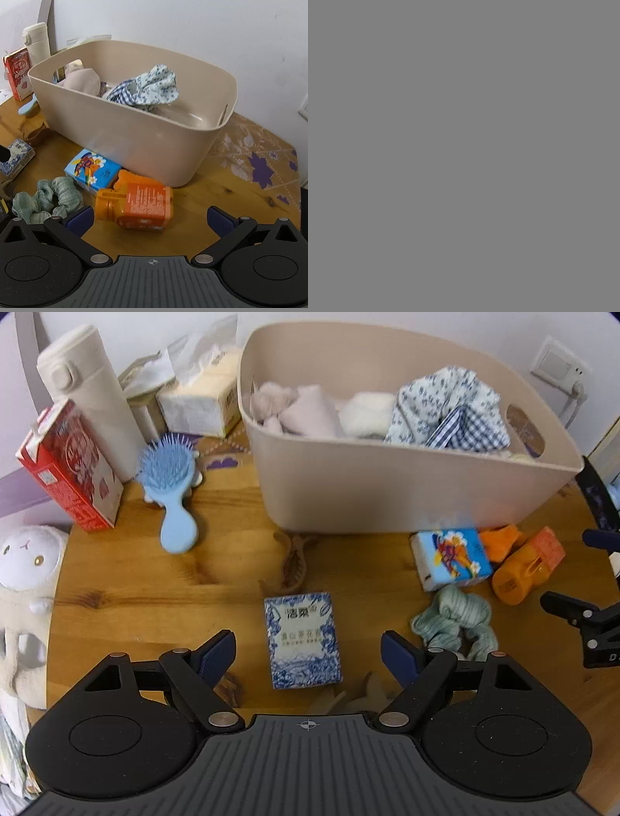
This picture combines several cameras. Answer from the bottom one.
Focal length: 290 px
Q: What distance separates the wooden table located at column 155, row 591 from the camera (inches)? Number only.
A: 8.7
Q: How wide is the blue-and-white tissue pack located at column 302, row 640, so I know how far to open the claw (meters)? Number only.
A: 0.047
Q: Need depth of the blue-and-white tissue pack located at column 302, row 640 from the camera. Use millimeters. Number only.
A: 190
